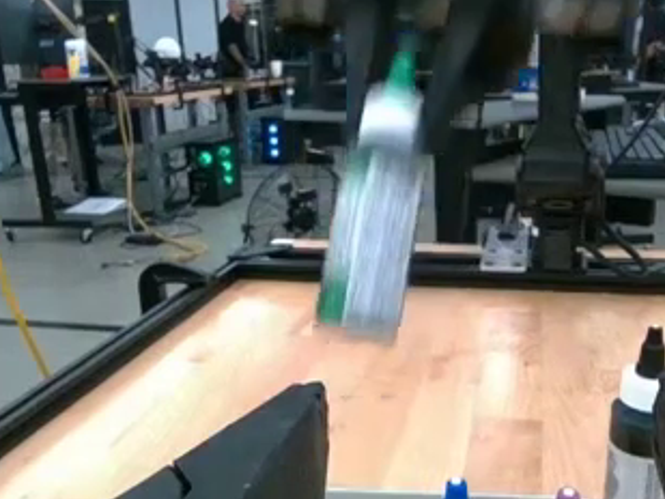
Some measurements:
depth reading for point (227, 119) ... 4.97m
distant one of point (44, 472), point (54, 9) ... Point (54, 9)
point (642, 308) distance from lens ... 0.66m
